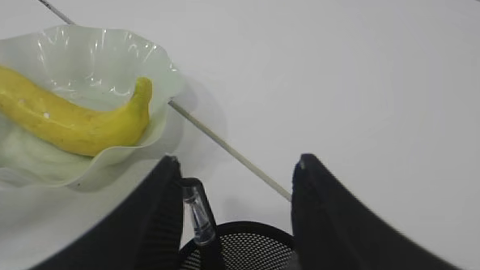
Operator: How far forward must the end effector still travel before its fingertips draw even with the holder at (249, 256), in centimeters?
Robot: 6.1 centimeters
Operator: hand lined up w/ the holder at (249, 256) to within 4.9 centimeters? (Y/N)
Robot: N
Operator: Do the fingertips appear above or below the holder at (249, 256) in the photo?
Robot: above
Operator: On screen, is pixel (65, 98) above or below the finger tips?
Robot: above
